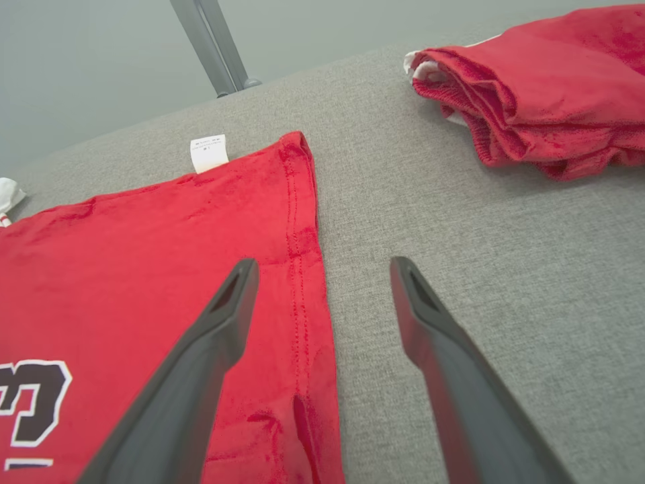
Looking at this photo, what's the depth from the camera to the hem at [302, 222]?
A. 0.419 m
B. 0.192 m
B
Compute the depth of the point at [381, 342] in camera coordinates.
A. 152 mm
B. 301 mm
A
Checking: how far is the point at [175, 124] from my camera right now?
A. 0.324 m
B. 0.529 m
A
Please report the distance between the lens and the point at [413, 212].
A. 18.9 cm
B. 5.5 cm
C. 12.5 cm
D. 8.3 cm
A
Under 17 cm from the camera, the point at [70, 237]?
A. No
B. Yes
A
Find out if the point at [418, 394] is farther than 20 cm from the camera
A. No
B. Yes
A
